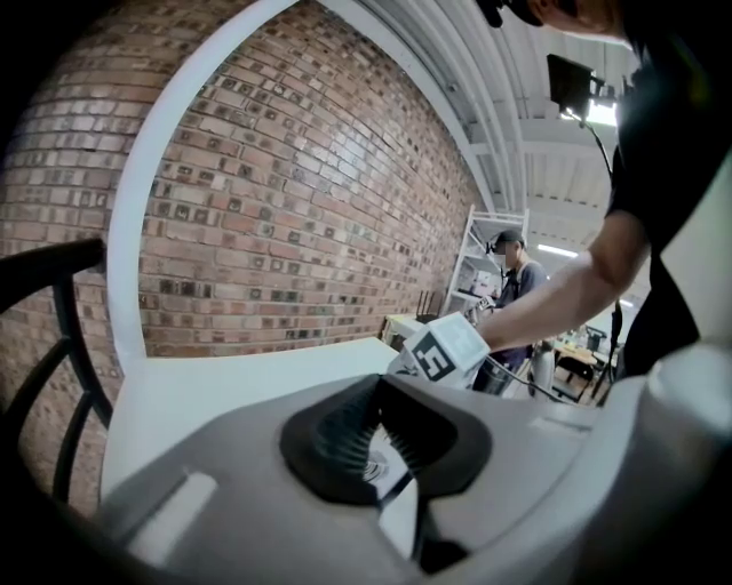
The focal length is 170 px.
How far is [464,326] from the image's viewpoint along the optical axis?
19.1 centimetres

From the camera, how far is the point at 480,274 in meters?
2.152

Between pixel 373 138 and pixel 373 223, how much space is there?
0.450 m

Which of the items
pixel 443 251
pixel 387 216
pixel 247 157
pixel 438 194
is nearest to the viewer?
pixel 247 157

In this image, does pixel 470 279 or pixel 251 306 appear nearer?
pixel 251 306

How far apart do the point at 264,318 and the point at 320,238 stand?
0.410 metres

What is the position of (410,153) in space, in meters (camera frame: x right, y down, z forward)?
(0.256, -0.851, 0.894)

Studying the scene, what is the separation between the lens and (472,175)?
5.032 feet

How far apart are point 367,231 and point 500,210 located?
290.6 centimetres

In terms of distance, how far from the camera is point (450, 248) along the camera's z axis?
5.100ft

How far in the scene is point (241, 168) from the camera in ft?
1.425

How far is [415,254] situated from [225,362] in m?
1.190

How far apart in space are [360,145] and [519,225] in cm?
158.0

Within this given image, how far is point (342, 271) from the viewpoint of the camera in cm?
83.5

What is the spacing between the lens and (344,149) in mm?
645

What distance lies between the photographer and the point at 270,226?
0.567m

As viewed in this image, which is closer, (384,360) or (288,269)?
(384,360)

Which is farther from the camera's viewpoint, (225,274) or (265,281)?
(265,281)

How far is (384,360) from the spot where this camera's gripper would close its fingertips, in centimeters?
52.4

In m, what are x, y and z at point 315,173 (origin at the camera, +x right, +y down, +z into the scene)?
(-0.219, -0.477, 0.607)

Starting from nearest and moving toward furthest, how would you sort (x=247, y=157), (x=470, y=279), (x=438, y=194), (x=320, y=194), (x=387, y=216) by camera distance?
(x=247, y=157)
(x=320, y=194)
(x=387, y=216)
(x=438, y=194)
(x=470, y=279)

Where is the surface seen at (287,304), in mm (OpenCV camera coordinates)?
(-345, 62, 691)

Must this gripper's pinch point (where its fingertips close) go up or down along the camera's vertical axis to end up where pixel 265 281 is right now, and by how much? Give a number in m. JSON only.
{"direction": "up", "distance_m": 0.085}

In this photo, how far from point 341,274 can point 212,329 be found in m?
0.602

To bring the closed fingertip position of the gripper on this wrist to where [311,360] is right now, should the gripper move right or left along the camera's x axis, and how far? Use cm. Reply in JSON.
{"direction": "left", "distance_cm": 17.4}

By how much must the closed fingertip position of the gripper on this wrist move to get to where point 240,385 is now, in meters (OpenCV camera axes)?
(-0.275, 0.147, 0.174)

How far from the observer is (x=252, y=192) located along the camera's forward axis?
48.7 cm
